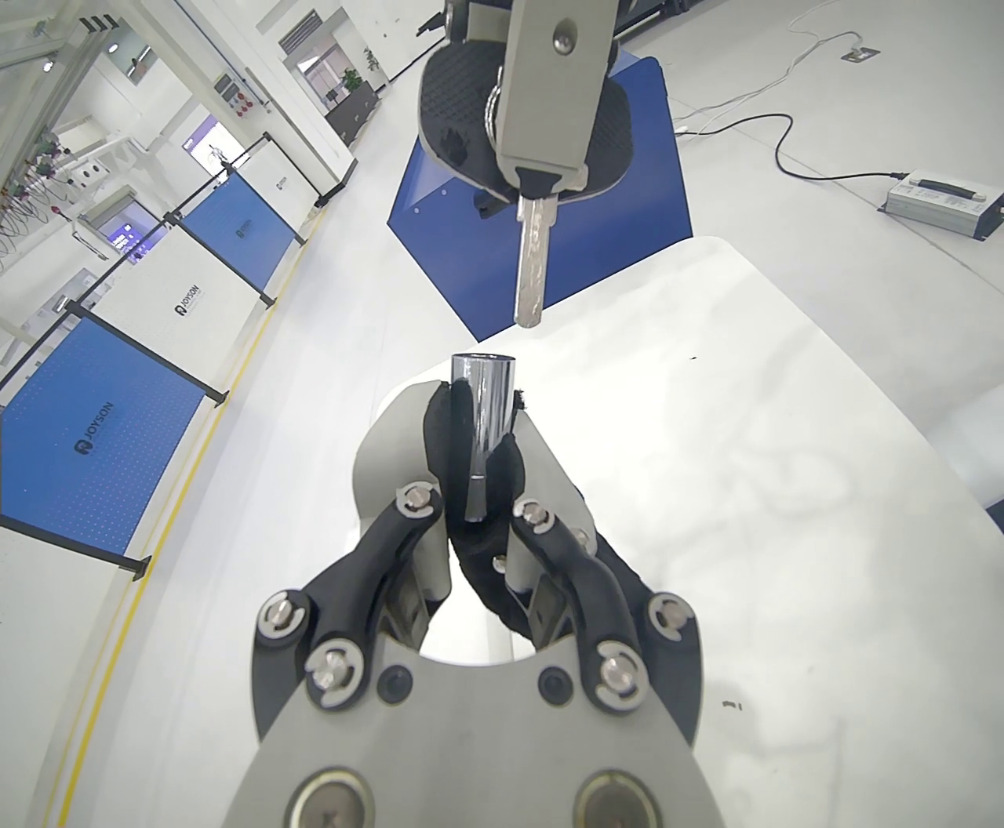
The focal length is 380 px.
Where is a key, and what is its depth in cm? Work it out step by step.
Location: (532, 259)
Endpoints: (533, 326), (538, 199)
Apparent span = √((538 - 533)² + (326 - 199)²) = 127 px
Actual span ≈ 3.2 cm
Depth = focal length × actual span / apparent span = 380 × 3.2 / 127 = 9.6 cm
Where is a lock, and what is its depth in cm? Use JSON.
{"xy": [485, 392], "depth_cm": 10.5}
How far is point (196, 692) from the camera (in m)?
1.399
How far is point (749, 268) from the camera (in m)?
0.436
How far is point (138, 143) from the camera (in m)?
4.257
